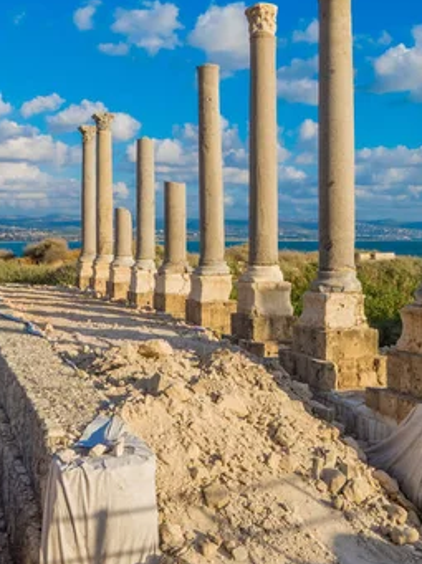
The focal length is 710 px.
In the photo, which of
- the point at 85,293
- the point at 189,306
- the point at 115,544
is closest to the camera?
the point at 115,544

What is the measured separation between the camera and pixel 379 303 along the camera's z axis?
49.7 ft

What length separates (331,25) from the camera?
29.1ft

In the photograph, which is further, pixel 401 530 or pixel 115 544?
pixel 401 530

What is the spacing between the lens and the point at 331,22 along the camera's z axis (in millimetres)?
8876

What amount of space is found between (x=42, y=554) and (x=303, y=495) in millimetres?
2152

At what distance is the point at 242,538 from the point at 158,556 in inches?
26.2

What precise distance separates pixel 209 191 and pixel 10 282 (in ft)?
62.6

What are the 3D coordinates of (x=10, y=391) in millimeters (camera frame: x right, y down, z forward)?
(-2149, 1165, 7634)

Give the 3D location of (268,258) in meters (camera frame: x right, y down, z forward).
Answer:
(0.92, -0.38, 11.30)

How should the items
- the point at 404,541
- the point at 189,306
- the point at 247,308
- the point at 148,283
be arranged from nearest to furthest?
the point at 404,541
the point at 247,308
the point at 189,306
the point at 148,283

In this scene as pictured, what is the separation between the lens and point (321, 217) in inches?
366

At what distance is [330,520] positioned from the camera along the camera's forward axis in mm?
5588

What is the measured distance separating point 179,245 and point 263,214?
4.77 metres

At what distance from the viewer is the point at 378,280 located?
19.8 m

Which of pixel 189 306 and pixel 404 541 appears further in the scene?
pixel 189 306

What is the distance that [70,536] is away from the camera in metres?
4.64

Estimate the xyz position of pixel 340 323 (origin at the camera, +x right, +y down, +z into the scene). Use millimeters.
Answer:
(1585, 502, 8759)

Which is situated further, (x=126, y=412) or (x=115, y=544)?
(x=126, y=412)

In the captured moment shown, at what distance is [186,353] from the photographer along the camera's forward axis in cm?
874

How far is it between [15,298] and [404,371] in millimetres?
13566

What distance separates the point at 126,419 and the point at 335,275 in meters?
3.91

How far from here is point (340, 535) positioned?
5440 millimetres
